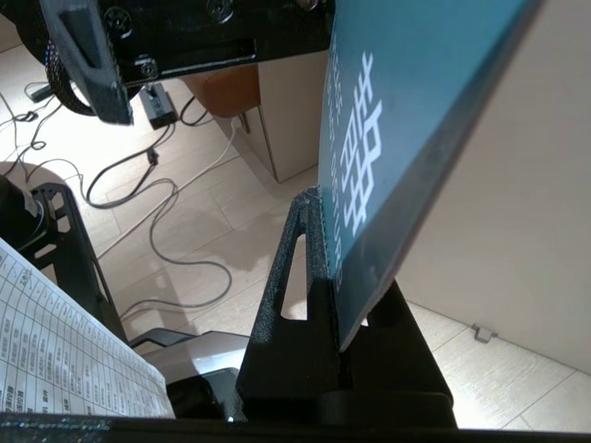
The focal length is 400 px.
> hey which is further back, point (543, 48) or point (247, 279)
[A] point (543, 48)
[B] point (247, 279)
B
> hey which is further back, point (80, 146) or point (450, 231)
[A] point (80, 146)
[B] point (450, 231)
A
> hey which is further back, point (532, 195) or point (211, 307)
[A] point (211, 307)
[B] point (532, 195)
A
